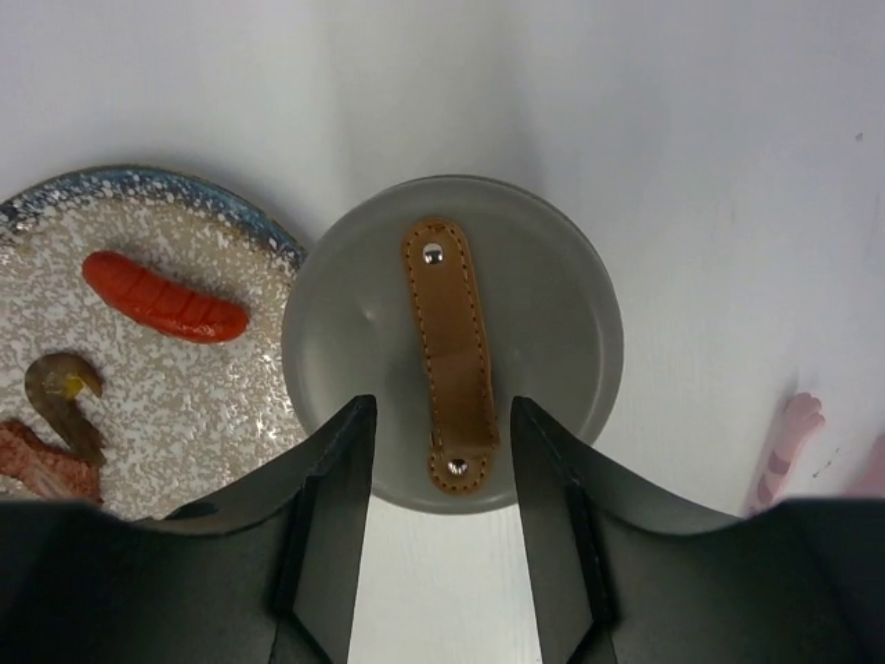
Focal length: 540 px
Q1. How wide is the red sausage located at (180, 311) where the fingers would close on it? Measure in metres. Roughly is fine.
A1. 0.03

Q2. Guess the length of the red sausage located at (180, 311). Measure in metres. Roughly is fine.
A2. 0.09

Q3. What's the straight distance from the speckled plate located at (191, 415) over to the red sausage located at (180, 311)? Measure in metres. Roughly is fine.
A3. 0.07

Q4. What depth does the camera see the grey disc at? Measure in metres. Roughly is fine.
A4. 0.16

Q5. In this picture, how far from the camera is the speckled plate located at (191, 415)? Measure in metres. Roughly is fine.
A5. 0.34

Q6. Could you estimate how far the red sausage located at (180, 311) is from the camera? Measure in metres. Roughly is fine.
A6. 0.30

